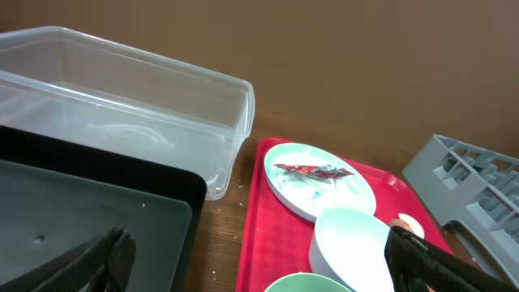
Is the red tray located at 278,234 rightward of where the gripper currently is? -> Yep.
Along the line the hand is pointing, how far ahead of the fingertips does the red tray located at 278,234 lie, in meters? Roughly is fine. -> 0.17 m.
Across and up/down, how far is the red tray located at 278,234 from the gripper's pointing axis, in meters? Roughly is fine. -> Right 0.02 m and down 0.16 m.
